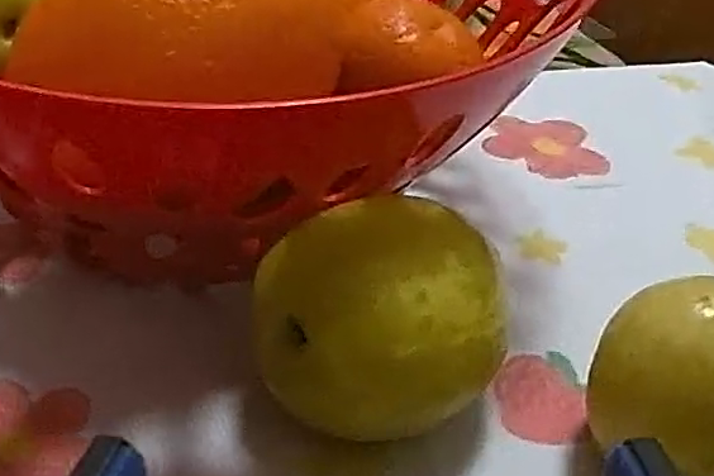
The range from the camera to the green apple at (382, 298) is 16.1 cm.
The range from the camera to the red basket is 16.1 cm.
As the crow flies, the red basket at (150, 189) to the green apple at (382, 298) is 5.5 cm.
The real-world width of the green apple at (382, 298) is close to 5.7 cm.
